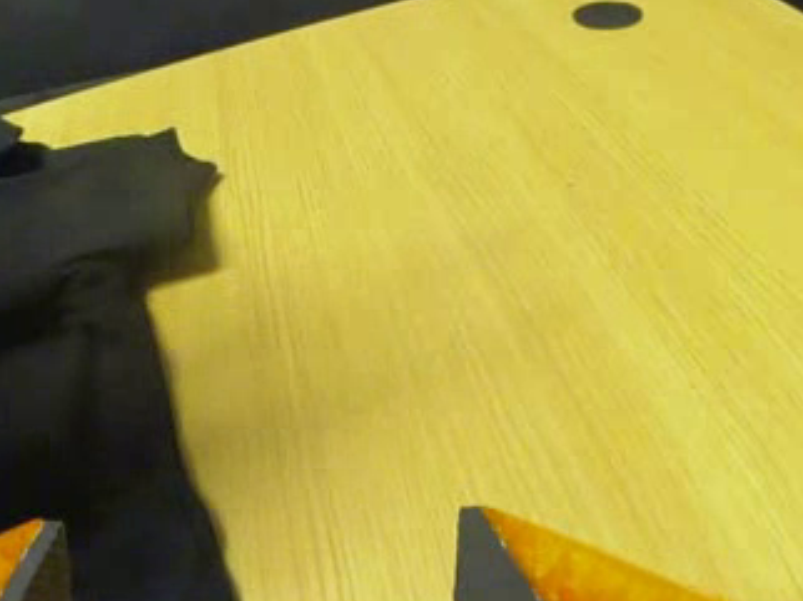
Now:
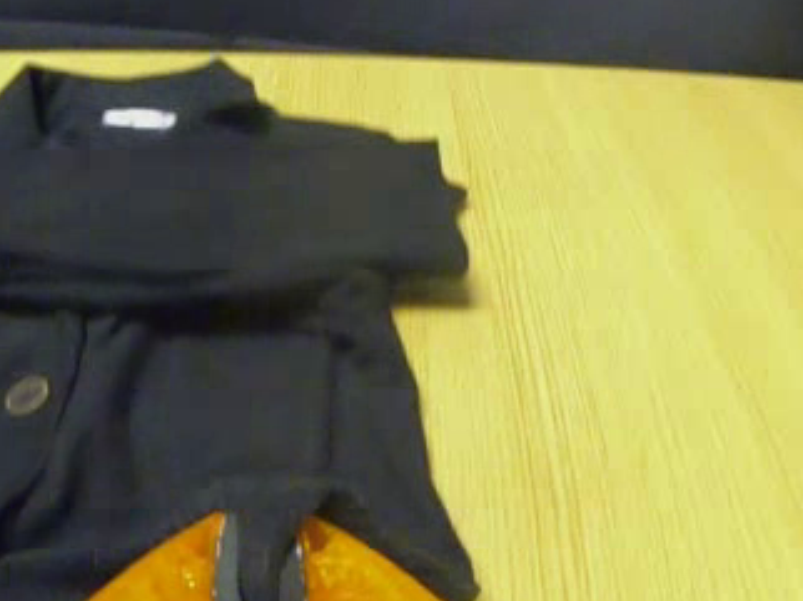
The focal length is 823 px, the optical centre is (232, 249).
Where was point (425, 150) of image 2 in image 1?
[167, 140]
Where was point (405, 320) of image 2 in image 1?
[157, 295]
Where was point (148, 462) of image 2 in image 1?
out of view
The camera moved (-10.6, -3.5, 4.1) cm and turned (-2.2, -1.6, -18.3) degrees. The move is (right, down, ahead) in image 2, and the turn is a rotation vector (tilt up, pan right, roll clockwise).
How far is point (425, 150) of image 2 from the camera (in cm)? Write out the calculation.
In image 1: (167, 140)
Lens distortion: too large to triangulate
Estimated depth ≈ 43.0 cm
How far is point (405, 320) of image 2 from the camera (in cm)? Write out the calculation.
In image 1: (157, 295)
Lens distortion: too large to triangulate
Estimated depth ≈ 36.0 cm
